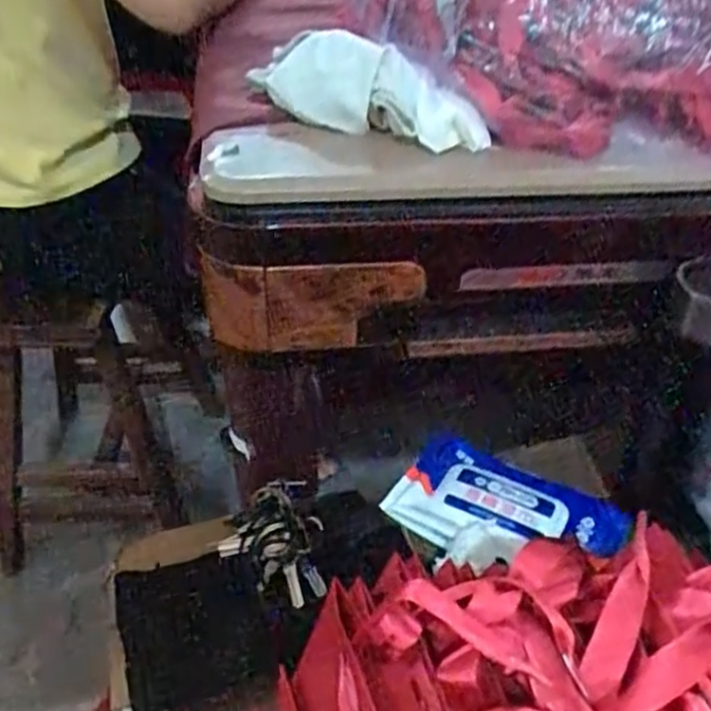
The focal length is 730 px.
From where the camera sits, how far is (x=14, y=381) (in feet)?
4.25

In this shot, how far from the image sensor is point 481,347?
1.696 feet

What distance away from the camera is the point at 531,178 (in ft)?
1.50

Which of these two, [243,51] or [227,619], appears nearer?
[227,619]

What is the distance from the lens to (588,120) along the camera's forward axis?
1.474 feet

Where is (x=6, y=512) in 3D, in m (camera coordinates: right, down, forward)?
(-0.523, 0.235, 1.090)

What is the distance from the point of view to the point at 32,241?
3.302 feet

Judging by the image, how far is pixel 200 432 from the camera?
45.09 inches

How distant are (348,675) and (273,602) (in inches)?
5.99

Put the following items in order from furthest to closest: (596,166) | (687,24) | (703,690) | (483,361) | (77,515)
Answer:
(77,515) > (483,361) > (596,166) > (687,24) > (703,690)

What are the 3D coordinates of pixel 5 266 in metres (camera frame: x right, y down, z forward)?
(-0.519, -0.131, 1.077)

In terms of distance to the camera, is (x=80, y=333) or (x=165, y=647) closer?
(x=165, y=647)

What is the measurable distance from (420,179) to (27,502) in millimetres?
894

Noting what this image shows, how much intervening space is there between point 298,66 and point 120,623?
1.230 feet

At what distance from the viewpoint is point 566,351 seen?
0.52m

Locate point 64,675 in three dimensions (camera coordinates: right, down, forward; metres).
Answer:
(-0.376, 0.414, 0.940)

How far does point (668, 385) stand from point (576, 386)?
6.3 cm

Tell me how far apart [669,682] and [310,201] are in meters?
0.31

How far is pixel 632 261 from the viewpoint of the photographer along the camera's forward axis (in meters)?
0.47

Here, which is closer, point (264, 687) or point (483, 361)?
point (264, 687)

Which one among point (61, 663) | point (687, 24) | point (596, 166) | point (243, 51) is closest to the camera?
point (687, 24)

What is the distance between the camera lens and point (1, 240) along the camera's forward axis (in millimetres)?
1015

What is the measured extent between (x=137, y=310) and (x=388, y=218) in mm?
756
